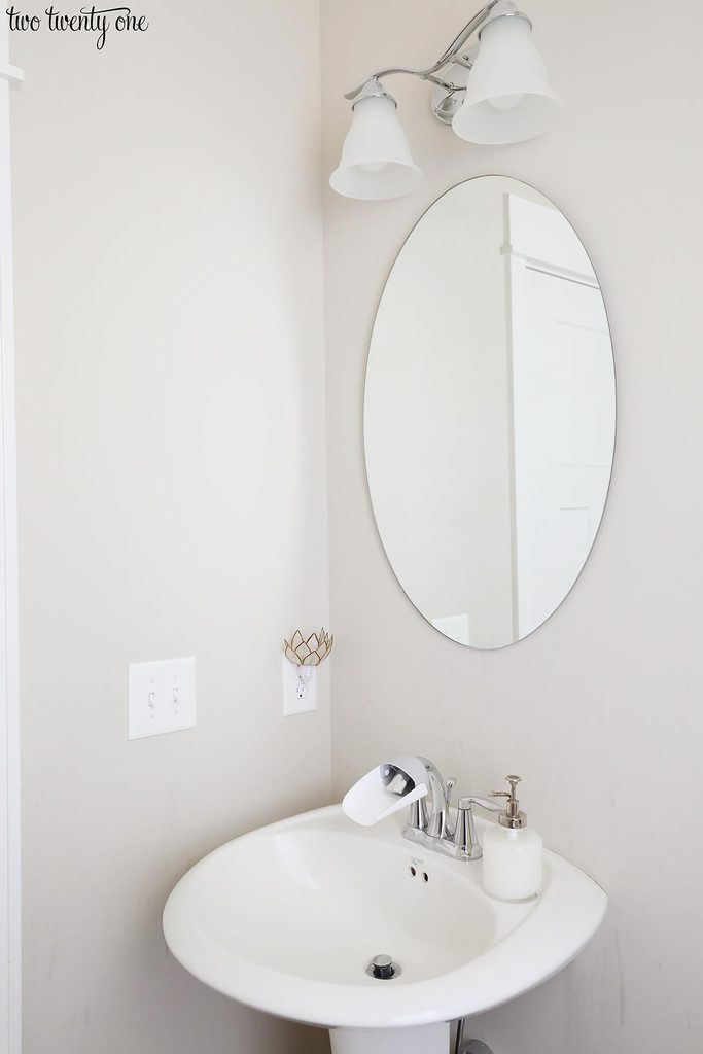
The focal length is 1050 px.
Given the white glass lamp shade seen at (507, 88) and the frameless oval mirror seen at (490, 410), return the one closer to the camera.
the white glass lamp shade

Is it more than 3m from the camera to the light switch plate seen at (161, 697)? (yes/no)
no

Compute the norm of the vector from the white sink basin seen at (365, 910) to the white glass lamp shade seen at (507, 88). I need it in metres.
1.17m

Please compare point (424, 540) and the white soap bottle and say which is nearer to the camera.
the white soap bottle

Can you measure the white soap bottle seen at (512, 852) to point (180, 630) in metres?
0.60m

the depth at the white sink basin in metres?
1.57m

